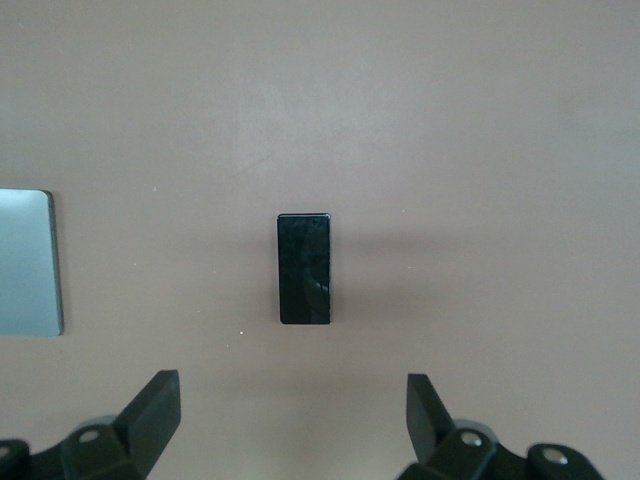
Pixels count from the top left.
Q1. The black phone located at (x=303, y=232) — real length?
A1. Approximately 15.5 centimeters.

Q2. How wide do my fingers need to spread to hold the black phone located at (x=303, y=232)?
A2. About 6.9 centimeters, judging by the image.

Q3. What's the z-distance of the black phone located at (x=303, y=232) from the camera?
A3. The camera is 53.0 centimeters from the black phone located at (x=303, y=232).

